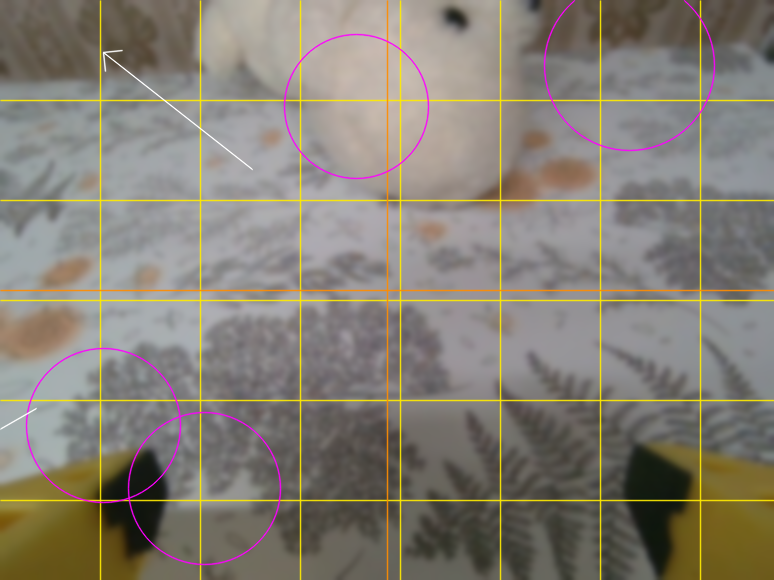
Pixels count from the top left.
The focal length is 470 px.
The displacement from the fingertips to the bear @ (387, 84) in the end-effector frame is 0.1cm left, 6.6cm up and 14.7cm forward.
